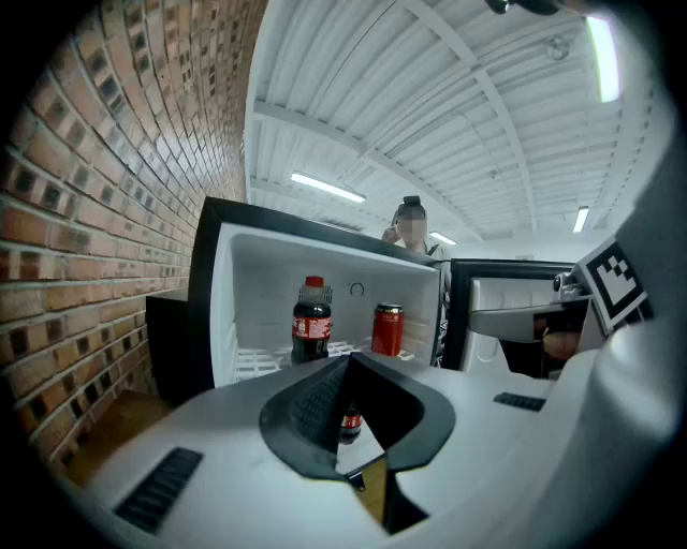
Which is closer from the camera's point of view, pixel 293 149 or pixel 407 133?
pixel 407 133

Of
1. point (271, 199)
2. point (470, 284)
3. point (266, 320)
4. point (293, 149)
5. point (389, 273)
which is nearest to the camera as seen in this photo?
point (470, 284)

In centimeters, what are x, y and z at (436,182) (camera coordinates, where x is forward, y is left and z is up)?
(202.3, -132.9, 133.3)

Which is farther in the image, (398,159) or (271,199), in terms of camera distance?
(271,199)

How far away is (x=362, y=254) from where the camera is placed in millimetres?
203

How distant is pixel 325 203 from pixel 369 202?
827mm

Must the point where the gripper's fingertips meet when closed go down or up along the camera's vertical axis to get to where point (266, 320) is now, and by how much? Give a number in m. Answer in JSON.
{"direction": "down", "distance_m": 0.047}

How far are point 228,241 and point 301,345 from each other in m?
0.17

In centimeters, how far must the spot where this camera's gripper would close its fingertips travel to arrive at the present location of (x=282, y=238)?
12.0

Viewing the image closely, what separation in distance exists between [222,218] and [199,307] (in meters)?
0.08

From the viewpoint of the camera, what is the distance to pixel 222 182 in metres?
0.98

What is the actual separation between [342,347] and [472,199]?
316.2cm

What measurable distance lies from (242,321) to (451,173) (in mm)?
2609

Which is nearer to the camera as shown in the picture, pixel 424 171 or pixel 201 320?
pixel 201 320

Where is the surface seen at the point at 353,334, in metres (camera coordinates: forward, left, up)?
(0.438, -0.022, -0.172)

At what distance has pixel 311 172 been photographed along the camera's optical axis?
2.12 m

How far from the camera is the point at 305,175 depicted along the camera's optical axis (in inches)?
68.64

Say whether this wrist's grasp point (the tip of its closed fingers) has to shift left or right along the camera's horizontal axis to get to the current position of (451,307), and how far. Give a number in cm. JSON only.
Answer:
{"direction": "right", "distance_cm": 20.2}

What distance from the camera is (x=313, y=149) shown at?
168.5 centimetres

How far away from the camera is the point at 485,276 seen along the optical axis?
0.26 meters

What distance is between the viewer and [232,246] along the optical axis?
13.9 centimetres

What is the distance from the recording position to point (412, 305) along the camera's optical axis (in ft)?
1.17

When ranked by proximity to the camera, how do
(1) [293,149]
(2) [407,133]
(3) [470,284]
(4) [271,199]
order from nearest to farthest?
1. (3) [470,284]
2. (2) [407,133]
3. (1) [293,149]
4. (4) [271,199]

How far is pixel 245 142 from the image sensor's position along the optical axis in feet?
3.67

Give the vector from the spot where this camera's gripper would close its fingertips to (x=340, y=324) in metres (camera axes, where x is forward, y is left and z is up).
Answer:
(0.309, 0.022, -0.083)

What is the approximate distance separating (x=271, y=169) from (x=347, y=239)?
2.64 metres

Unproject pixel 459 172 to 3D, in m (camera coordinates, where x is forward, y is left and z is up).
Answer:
(1.672, -1.505, 1.339)
